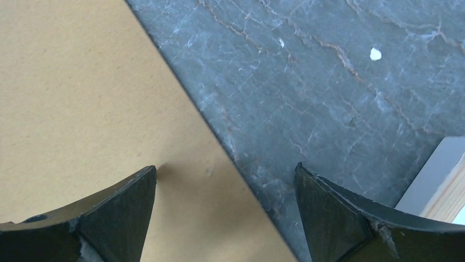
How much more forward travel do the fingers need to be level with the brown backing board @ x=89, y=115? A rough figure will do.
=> Roughly 37 millimetres.
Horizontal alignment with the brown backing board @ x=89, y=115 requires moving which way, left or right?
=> Left.
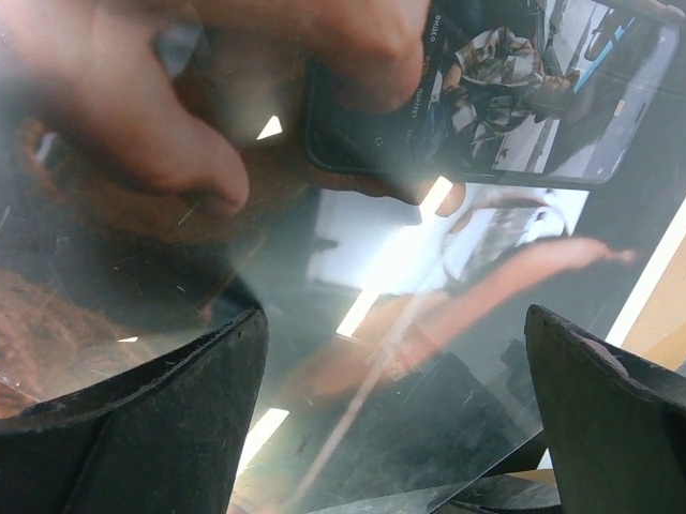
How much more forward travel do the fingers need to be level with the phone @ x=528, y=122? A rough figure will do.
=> Roughly 60 millimetres.
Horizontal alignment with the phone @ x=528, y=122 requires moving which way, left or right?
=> Right.
